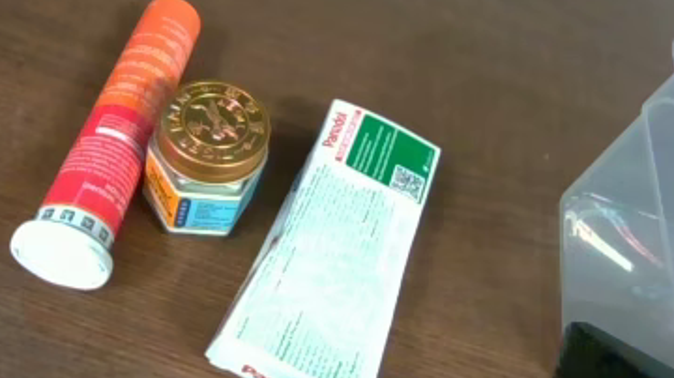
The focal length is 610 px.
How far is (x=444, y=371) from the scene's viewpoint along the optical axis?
24.0cm

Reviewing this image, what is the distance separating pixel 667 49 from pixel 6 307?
42.6 centimetres

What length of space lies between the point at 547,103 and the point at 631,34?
0.121m

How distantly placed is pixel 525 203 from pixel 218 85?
0.166m

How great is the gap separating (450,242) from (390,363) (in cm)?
6.6

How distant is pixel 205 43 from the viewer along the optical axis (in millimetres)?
298

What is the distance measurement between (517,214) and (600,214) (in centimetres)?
3.6

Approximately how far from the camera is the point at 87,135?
214 millimetres

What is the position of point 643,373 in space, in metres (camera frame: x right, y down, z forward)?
(0.038, 0.023, 0.082)

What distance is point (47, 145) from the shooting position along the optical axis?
23.8 centimetres

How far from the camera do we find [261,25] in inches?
12.58

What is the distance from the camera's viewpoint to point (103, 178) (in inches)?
7.98

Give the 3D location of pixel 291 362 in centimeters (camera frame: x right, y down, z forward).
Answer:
(-1.5, 5.4, 19.4)

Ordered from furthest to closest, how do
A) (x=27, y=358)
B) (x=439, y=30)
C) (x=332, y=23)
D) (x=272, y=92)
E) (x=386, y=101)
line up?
(x=439, y=30) > (x=332, y=23) > (x=386, y=101) > (x=272, y=92) > (x=27, y=358)

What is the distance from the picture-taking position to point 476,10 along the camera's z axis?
0.388m

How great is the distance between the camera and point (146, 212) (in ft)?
0.775

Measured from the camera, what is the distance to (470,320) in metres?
0.257

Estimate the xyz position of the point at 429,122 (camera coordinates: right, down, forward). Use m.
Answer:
(0.046, -0.034, 0.316)

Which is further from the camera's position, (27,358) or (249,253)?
(249,253)

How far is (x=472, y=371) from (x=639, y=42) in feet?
0.942

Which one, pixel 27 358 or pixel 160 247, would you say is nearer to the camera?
pixel 27 358

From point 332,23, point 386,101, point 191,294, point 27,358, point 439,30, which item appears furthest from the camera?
point 439,30
